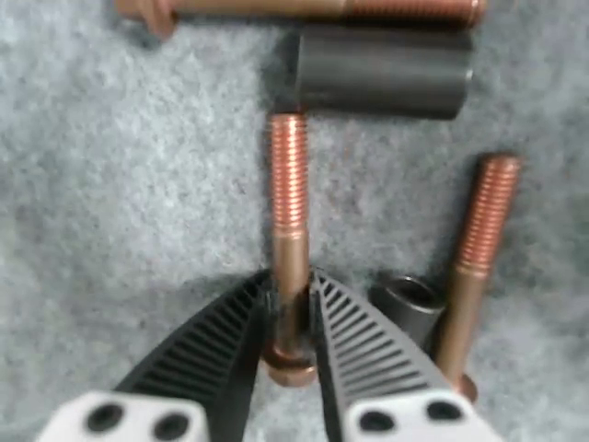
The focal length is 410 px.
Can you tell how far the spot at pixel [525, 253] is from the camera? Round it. roughly 0.11 m
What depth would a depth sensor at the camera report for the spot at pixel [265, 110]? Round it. roughly 0.10 m
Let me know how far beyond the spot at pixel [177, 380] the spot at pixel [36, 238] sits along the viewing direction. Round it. roughly 0.03 m
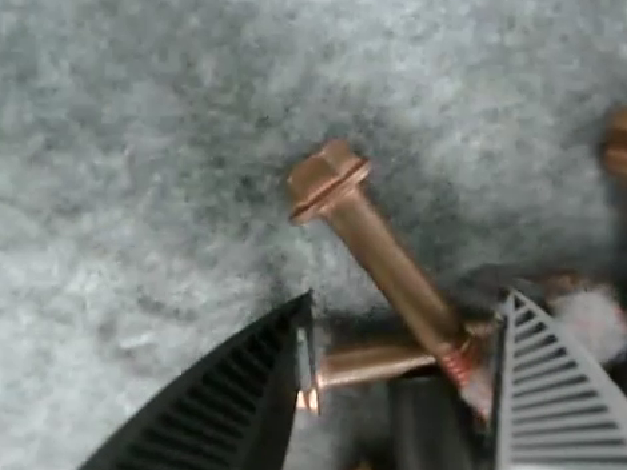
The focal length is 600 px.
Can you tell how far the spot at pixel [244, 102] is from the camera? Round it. roughly 0.12 m
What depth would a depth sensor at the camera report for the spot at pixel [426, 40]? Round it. roughly 0.12 m
